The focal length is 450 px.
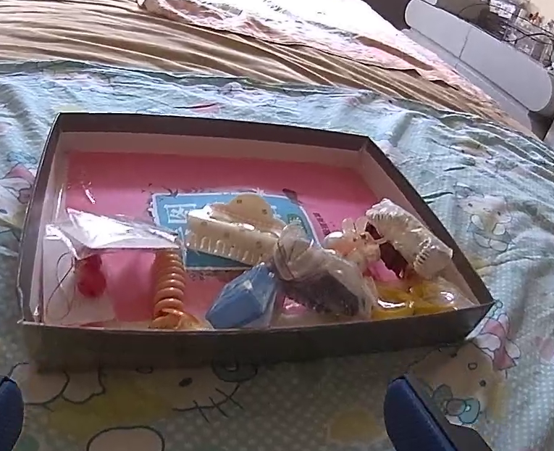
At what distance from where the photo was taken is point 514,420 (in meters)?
0.25

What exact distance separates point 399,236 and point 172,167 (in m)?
0.19

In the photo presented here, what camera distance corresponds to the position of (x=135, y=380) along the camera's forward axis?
210 mm

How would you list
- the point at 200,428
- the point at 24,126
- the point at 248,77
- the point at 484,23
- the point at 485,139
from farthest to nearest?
the point at 484,23 → the point at 485,139 → the point at 248,77 → the point at 24,126 → the point at 200,428

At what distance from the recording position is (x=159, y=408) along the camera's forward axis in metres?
0.20

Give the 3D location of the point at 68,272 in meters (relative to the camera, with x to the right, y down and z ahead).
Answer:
(-0.117, 0.026, 0.232)

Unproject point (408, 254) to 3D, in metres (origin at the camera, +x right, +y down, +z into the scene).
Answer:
(0.093, 0.019, 0.304)

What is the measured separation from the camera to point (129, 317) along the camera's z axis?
23.5cm

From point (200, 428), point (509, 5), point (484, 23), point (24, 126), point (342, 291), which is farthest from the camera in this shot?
point (484, 23)

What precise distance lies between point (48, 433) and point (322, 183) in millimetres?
318

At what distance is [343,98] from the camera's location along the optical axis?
607 millimetres

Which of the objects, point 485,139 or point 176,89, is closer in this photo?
point 176,89

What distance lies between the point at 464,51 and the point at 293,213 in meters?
1.93

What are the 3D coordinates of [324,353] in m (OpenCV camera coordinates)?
(0.029, 0.073, 0.252)

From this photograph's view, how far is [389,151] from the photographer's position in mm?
509

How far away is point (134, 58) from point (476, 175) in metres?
0.50

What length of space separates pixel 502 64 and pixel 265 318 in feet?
6.20

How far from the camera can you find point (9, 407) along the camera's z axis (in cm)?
8.8

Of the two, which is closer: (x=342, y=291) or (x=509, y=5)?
(x=342, y=291)

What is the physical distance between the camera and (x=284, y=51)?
75.2 cm

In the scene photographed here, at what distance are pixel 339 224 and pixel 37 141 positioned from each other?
27.4 cm

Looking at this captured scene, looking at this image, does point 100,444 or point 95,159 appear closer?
point 100,444

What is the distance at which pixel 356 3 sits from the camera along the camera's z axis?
5.408 feet
